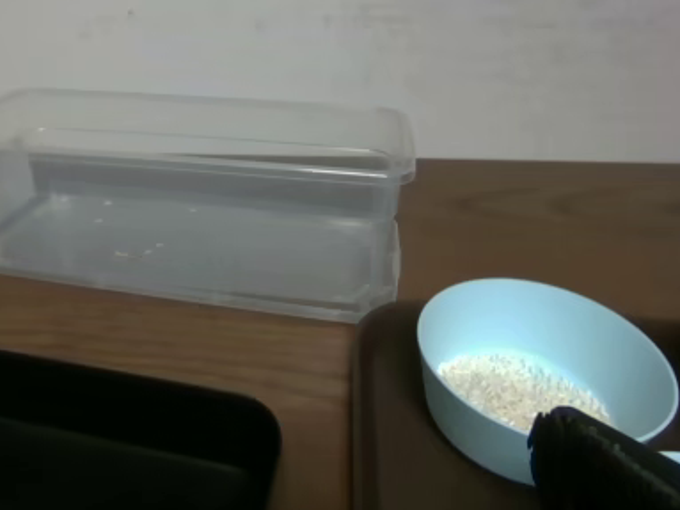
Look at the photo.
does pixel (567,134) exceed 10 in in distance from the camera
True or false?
true
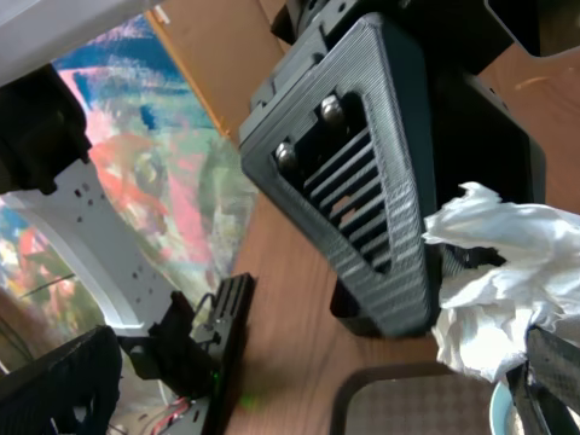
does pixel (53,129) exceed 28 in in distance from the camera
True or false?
false
